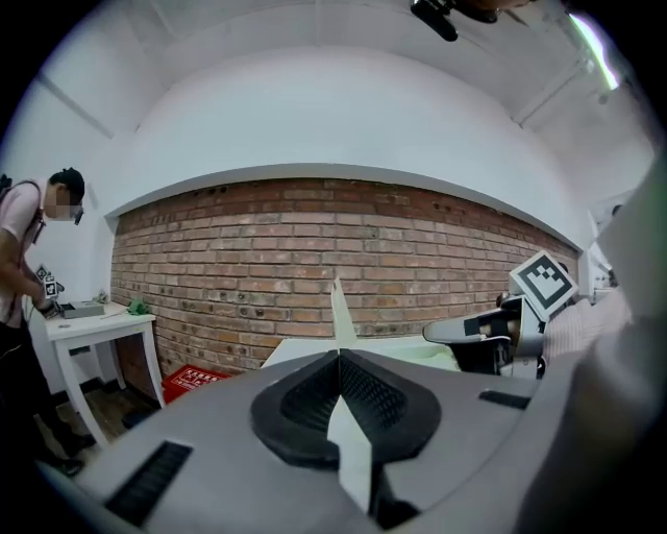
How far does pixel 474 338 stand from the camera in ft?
0.44

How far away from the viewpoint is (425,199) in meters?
0.68

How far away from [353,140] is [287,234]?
486 mm

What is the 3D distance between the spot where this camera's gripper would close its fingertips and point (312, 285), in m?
0.52

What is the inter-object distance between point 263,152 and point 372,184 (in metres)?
0.50

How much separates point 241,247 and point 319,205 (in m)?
0.39

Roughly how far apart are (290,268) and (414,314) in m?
0.56

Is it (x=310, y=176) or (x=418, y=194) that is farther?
(x=418, y=194)

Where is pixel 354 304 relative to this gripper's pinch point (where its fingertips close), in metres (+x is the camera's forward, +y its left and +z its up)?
(0.513, -0.068, -0.090)

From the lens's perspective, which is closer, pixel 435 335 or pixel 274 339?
pixel 435 335

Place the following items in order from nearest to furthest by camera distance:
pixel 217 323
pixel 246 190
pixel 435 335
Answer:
pixel 435 335 → pixel 217 323 → pixel 246 190

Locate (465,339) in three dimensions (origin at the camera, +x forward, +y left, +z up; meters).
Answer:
(0.142, -0.148, -0.081)

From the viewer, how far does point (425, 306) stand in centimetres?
63.5

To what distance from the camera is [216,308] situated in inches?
23.27

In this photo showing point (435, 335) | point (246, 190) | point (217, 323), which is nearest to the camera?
point (435, 335)

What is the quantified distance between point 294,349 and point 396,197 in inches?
30.23

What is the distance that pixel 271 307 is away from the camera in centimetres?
60.7

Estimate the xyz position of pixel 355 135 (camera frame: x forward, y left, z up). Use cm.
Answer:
(54.7, -8.4, 56.7)

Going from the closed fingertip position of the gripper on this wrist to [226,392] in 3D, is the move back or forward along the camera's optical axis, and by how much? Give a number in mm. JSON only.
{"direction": "back", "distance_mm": 60}

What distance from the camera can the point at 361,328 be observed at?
0.61 m

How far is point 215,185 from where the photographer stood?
0.59 m

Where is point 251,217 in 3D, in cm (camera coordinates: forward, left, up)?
(63.7, 37.7, 22.9)

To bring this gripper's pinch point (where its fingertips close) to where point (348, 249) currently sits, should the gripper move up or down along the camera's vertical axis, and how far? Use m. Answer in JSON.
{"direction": "up", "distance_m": 0.131}

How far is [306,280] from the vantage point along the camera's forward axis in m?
0.62

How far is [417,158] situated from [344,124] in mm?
351

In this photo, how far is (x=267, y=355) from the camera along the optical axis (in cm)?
58.4

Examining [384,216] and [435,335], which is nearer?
[435,335]
